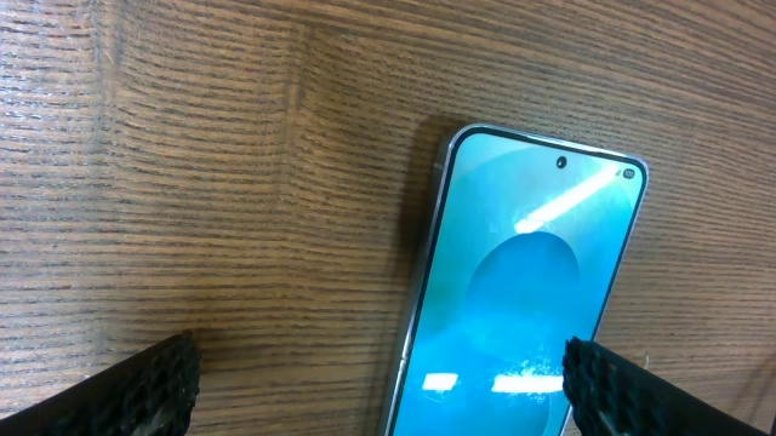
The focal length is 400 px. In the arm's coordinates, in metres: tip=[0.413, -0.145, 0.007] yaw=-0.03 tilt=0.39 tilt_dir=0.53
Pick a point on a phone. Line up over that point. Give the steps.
Phone: pixel (537, 199)
Spot straight below the gripper: (364, 321)
Error right in the picture ≈ 0.049 m
Error up in the picture ≈ 0.034 m
Picture right, in the arm's axes = (cos(yaw), sin(yaw)) = (cos(-0.03), sin(-0.03)) = (1.000, -0.030)
Picture up, in the arm's axes = (-sin(yaw), cos(yaw)) = (0.030, 1.000)
Move = error right * picture right + error up * picture up = 0.049 * (1.000, -0.030) + 0.034 * (0.030, 1.000) = (0.050, 0.033) m
New position = tip + move = (0.413, -0.145) + (0.050, 0.033) = (0.463, -0.112) m
Distance to move = sqrt(0.050^2 + 0.033^2) = 0.060 m
Lined up already (within 0.02 m)? 0.060 >= 0.02, so no
